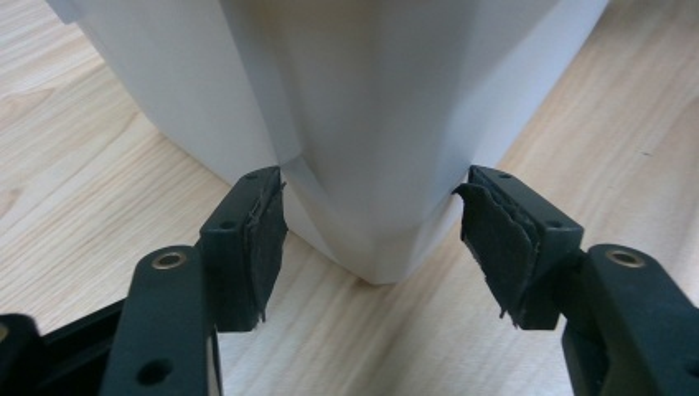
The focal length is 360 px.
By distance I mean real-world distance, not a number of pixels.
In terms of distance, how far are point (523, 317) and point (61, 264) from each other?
17.7 cm

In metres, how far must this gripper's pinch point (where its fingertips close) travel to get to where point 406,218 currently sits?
0.018

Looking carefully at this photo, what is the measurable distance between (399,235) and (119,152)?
161 mm

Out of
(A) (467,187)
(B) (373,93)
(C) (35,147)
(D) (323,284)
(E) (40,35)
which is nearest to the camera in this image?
(B) (373,93)

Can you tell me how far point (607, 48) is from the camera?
207 mm

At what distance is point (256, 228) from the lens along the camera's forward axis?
0.076 meters

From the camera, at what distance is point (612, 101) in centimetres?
18.5

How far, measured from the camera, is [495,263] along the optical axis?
3.48 inches

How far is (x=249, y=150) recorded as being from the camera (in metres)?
0.111

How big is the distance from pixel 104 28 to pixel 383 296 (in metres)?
0.143

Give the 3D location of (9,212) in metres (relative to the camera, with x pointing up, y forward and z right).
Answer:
(-0.006, 0.167, -0.160)

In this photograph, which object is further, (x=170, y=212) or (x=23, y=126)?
(x=23, y=126)

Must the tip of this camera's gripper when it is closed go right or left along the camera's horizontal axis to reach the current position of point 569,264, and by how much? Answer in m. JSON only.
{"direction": "right", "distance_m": 0.036}

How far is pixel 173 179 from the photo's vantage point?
6.81 inches

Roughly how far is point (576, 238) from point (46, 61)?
307 millimetres

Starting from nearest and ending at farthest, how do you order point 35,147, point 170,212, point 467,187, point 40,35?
point 467,187 → point 170,212 → point 35,147 → point 40,35

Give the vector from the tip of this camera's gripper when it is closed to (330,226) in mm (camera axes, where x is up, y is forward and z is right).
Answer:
(-7, 2, -16)

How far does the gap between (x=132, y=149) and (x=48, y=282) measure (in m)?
0.073

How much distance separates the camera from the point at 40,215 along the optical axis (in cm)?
16.5

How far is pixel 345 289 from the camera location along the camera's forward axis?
139 millimetres

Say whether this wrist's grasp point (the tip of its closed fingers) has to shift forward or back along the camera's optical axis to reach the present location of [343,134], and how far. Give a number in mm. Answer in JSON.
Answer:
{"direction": "back", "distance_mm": 37}

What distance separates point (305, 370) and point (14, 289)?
126 millimetres

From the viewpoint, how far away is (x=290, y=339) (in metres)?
0.130

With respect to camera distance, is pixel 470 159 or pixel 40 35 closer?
pixel 470 159

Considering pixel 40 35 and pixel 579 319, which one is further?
pixel 40 35

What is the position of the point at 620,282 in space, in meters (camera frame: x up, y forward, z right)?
(-0.015, 0.061, 0.047)

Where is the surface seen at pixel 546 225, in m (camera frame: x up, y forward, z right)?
(-0.005, 0.072, 0.040)
